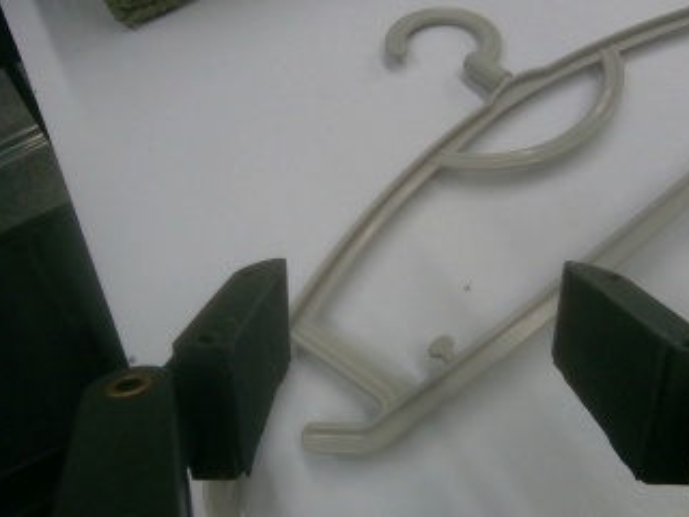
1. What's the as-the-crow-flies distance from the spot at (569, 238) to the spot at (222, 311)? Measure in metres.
0.169
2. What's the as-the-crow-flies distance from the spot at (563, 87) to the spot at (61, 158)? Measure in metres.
0.277
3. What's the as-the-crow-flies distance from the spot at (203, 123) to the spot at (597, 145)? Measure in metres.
0.208
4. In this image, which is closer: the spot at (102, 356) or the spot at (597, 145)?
spot at (597, 145)
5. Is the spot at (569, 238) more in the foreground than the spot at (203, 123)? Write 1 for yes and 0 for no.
1
